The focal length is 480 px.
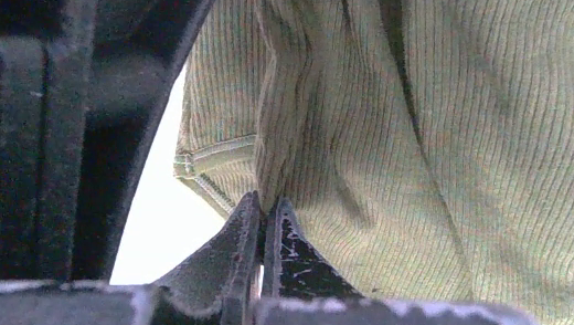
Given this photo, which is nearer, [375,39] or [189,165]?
[375,39]

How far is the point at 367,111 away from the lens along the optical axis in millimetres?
159

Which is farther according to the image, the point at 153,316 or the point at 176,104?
the point at 176,104

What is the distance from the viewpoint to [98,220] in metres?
0.070

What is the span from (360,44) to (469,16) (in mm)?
33

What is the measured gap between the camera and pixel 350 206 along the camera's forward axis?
0.177 m

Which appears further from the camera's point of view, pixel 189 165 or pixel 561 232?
pixel 189 165

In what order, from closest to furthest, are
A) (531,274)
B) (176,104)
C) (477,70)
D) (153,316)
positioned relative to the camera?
(153,316) < (477,70) < (531,274) < (176,104)

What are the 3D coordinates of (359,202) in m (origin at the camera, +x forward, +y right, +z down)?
(0.175, 0.026, 0.015)

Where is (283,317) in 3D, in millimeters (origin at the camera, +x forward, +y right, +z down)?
(33, 0, 11)

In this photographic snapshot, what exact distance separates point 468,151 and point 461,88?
0.021m

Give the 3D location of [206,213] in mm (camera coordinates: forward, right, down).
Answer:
(207, -34, 22)

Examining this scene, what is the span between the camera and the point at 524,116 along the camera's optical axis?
0.135 m

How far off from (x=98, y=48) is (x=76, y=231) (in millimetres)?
27

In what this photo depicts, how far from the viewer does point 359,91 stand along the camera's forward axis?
0.516ft

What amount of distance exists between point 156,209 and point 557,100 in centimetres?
16.2

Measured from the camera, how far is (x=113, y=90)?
0.064 metres

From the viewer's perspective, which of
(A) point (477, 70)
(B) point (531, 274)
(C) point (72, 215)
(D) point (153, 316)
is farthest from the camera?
(B) point (531, 274)

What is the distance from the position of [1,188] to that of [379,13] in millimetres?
121

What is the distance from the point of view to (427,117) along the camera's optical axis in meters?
0.150

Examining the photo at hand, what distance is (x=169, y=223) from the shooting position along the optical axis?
0.217m

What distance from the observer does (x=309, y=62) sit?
156 mm

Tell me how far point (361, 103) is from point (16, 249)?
0.122 m
